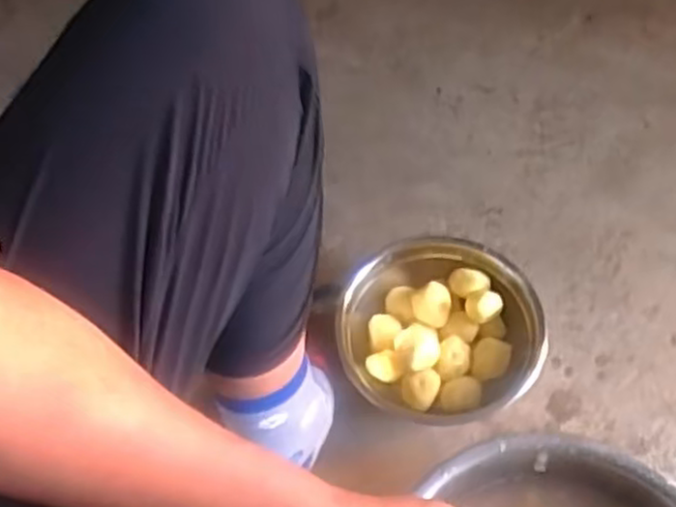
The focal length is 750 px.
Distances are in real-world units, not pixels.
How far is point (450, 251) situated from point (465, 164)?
0.159 m

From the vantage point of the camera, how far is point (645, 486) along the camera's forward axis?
60.8cm

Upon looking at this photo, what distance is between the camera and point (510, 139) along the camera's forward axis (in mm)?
879

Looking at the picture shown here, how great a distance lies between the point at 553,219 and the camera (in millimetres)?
834

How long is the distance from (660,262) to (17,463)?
2.207 ft

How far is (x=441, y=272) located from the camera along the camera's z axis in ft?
2.506

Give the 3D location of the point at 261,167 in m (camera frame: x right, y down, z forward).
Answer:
(-0.041, -0.047, 0.409)

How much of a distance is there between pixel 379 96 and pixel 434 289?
0.990 feet

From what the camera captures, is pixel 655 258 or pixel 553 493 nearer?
pixel 553 493

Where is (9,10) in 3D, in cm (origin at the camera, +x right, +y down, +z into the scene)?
(-48.4, -35.8, 111.1)

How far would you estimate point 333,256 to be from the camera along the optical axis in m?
0.847

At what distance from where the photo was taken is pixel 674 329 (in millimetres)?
752

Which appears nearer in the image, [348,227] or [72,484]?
[72,484]

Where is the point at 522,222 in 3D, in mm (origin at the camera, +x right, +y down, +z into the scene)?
(206, -35, 837)

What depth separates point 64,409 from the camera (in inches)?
12.92

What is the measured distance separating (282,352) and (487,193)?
0.409 meters

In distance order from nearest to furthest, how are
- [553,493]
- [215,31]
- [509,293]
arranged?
[215,31] → [553,493] → [509,293]

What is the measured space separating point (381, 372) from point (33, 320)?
449mm

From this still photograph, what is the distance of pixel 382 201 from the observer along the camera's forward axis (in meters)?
0.863

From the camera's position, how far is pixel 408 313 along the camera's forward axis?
2.524 ft

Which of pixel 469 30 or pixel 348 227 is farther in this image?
pixel 469 30

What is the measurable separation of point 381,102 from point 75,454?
0.679 metres

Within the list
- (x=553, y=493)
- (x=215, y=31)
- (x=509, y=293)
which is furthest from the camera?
(x=509, y=293)
